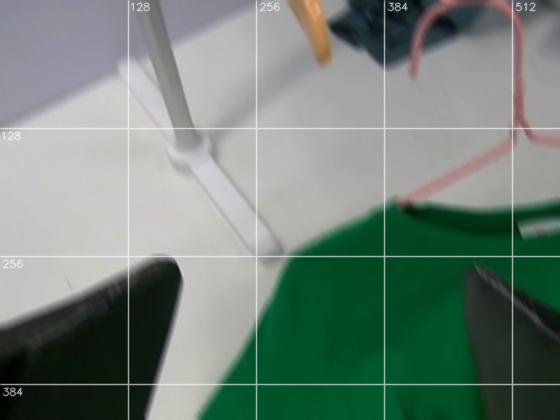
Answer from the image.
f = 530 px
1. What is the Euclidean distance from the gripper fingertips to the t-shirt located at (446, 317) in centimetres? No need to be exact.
30 cm
